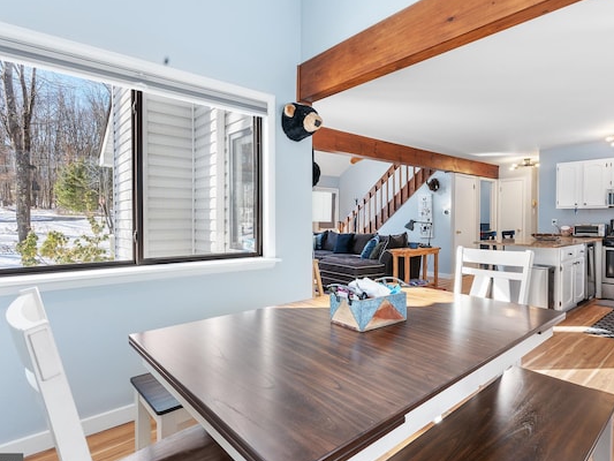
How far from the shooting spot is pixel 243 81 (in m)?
2.57

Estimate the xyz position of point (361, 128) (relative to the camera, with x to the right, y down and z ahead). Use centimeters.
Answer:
(72, -136, 497)

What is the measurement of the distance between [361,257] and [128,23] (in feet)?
16.4

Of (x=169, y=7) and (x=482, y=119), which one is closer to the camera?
(x=169, y=7)

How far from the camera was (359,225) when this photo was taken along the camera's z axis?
31.6ft

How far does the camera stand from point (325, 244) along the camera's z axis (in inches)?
309

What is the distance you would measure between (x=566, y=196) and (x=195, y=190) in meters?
5.83

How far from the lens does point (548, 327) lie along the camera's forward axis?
4.56 ft

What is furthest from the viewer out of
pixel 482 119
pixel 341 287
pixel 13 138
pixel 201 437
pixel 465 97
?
pixel 482 119

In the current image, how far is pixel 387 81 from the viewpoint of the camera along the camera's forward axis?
10.7 feet

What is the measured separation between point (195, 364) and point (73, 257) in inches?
58.6

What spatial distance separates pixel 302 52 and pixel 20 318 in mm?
2691

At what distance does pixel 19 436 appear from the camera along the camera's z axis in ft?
6.08

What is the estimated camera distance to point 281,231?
284 centimetres

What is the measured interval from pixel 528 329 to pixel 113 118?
7.93 ft

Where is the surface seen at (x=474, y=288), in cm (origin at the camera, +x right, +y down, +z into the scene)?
(102, 36, 226)

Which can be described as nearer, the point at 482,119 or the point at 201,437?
the point at 201,437

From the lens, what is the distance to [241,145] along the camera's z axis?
293 centimetres

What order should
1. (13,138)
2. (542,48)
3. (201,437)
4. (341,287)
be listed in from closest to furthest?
(201,437), (341,287), (13,138), (542,48)

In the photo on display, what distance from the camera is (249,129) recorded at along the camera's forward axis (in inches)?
114

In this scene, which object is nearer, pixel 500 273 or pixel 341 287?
pixel 341 287

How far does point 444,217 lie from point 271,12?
587cm

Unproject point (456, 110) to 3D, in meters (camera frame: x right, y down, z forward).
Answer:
(1.67, -1.34, 4.13)
